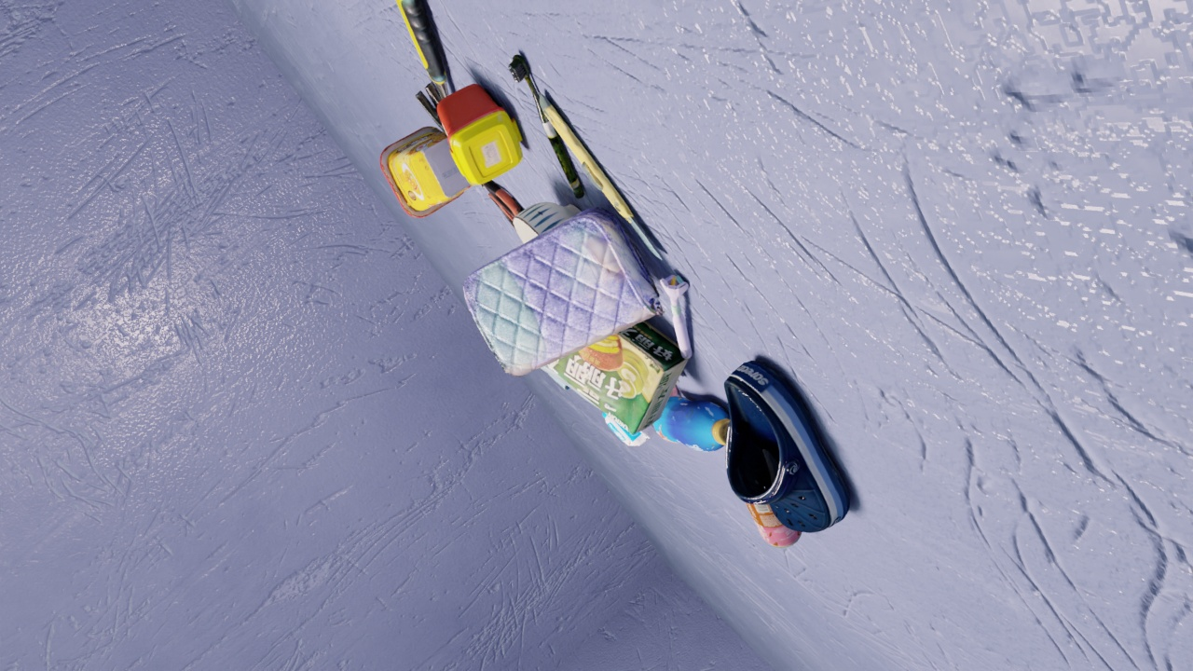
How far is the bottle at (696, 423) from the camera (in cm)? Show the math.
Edge pixels: (653, 423), (726, 436)
Real span across the line of sight ≈ 9.6 cm
Span in the image = √((726 - 653)² + (436 - 423)²) = 74 px
Focal length ≈ 860 px
Distance from the camera = focal length × real span / span in the image = 860 × 9.6 / 74 = 111.6 cm
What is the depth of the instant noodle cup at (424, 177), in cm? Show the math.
Edge pixels: (404, 136), (442, 207)
Real span across the line of sight ≈ 11.6 cm
Span in the image = √((442 - 404)² + (207 - 136)²) = 81 px
Distance from the camera = focal length × real span / span in the image = 860 × 11.6 / 81 = 123.2 cm
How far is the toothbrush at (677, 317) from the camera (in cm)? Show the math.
Edge pixels: (670, 275), (691, 357)
Real span across the line of sight ≈ 9.3 cm
Span in the image = √((691 - 670)² + (357 - 275)²) = 85 px
Distance from the camera = focal length × real span / span in the image = 860 × 9.3 / 85 = 94.1 cm
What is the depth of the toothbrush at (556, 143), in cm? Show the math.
Edge pixels: (514, 56), (584, 196)
Real span across the line of sight ≈ 15.8 cm
Span in the image = √((584 - 514)² + (196 - 56)²) = 157 px
Distance from the camera = focal length × real span / span in the image = 860 × 15.8 / 157 = 86.5 cm
